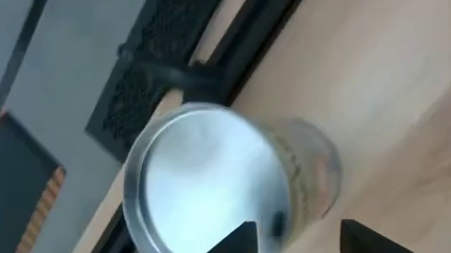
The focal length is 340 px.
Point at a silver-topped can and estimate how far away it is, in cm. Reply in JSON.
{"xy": [224, 169], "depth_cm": 13.9}
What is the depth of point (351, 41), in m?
0.195
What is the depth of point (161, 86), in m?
0.237
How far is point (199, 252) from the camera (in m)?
0.149
